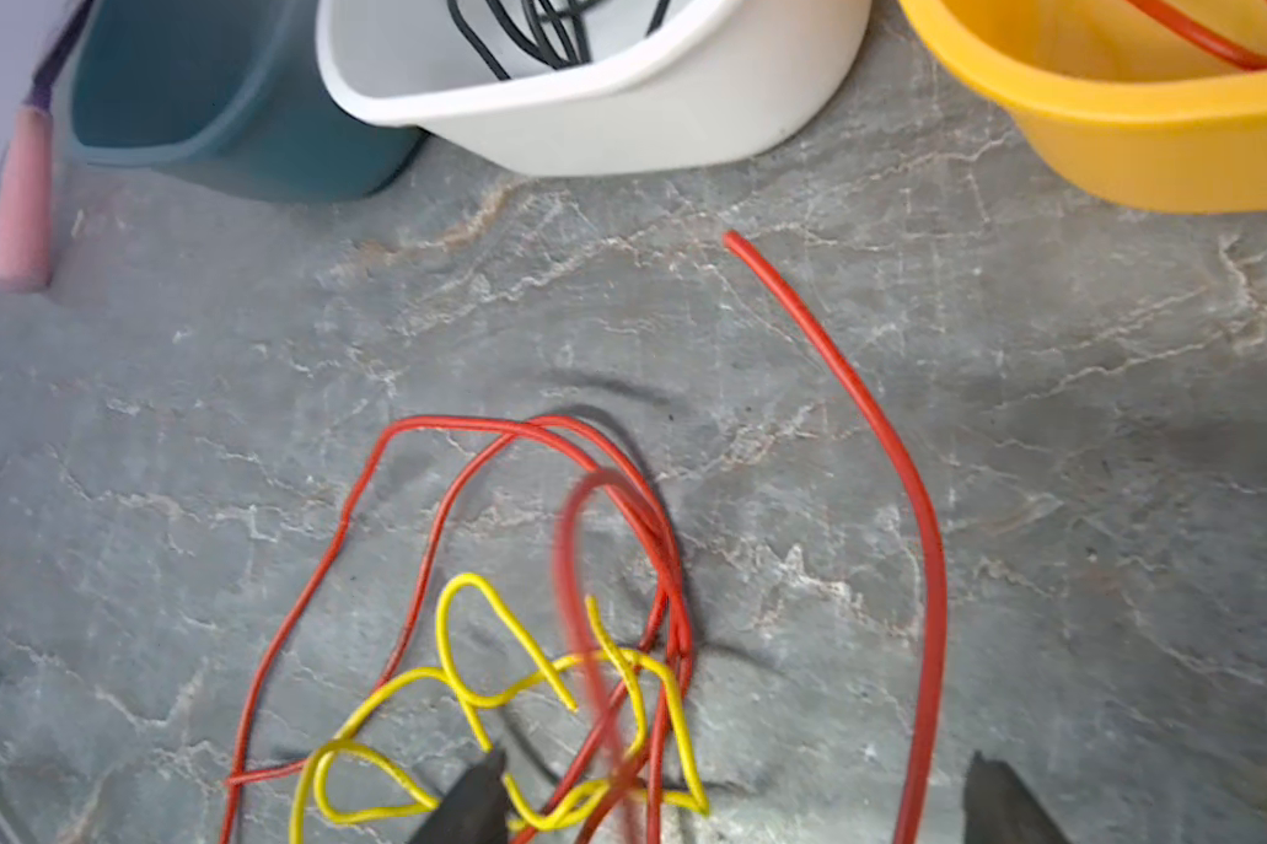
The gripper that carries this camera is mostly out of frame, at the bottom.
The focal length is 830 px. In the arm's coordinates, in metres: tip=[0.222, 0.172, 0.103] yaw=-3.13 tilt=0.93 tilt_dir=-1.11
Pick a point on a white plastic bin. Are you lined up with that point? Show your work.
White plastic bin: at (692, 96)
Going straight down, the gripper lands at: (956, 736)
Error right in the picture ~ -0.035 m
Error up in the picture ~ 0.128 m
Picture right, in the arm's axes = (cos(yaw), sin(yaw)) = (cos(-3.13), sin(-3.13)) = (-1.000, -0.012)
Picture up, in the arm's axes = (-sin(yaw), cos(yaw)) = (0.012, -1.000)
Move = error right * picture right + error up * picture up = -0.035 * (-1.000, -0.012) + 0.128 * (0.012, -1.000) = (0.037, -0.128) m
New position = tip + move = (0.222, 0.172) + (0.037, -0.128) = (0.259, 0.044) m
Distance to move = sqrt(0.037**2 + (-0.128)**2) = 0.133 m
Lined up (within 0.02 m)? 0.133 >= 0.02, so no
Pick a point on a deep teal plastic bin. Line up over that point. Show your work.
Deep teal plastic bin: at (193, 96)
Going straight down, the gripper lands at: (956, 736)
Error right in the picture ~ -0.310 m
Error up in the picture ~ 0.236 m
Picture right, in the arm's axes = (cos(yaw), sin(yaw)) = (cos(-3.13), sin(-3.13)) = (-1.000, -0.012)
Picture up, in the arm's axes = (-sin(yaw), cos(yaw)) = (0.012, -1.000)
Move = error right * picture right + error up * picture up = -0.310 * (-1.000, -0.012) + 0.236 * (0.012, -1.000) = (0.313, -0.232) m
New position = tip + move = (0.222, 0.172) + (0.313, -0.232) = (0.535, -0.060) m
Distance to move = sqrt(0.313**2 + (-0.232)**2) = 0.390 m
Already lined up (within 0.02 m)? 0.390 >= 0.02, so no
